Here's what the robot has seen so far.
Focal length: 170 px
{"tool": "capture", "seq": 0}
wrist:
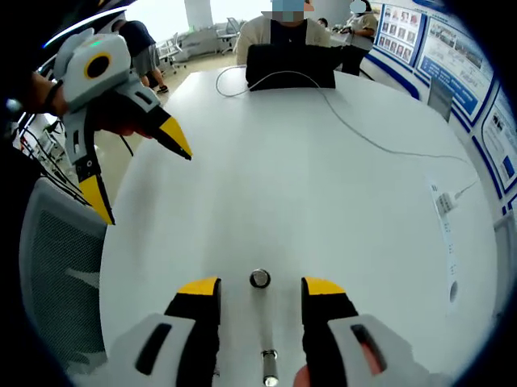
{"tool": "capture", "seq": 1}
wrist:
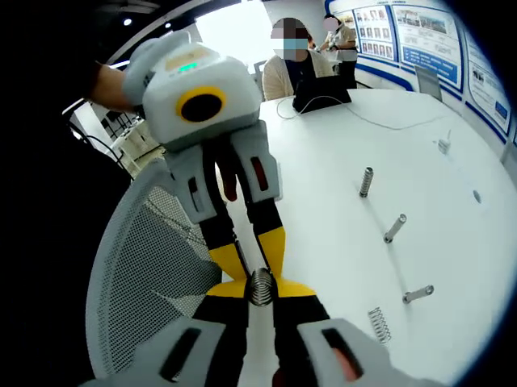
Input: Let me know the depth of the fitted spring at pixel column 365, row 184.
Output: roughly 23.0 centimeters
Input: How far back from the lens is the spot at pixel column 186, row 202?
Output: roughly 11.6 centimeters
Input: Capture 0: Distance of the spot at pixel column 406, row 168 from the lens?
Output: roughly 22.5 centimeters
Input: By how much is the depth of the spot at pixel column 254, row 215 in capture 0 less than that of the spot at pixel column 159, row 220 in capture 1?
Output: 3.3 centimeters
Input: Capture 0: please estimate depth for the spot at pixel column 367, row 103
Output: roughly 32.0 centimeters
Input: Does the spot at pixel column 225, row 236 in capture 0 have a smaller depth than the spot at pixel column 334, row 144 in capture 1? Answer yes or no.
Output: yes
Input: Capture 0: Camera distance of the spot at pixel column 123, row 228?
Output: roughly 18.6 centimeters
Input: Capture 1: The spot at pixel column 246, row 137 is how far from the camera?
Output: roughly 12.1 centimeters
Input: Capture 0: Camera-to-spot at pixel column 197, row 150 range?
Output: roughly 24.5 centimeters
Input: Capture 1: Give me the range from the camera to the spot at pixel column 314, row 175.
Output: roughly 31.2 centimeters
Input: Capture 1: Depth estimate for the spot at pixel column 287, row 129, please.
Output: roughly 44.8 centimeters
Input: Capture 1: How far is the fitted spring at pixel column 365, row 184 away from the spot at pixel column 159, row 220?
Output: roughly 32.5 centimeters
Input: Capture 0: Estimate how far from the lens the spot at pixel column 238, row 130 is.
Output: roughly 26.3 centimeters
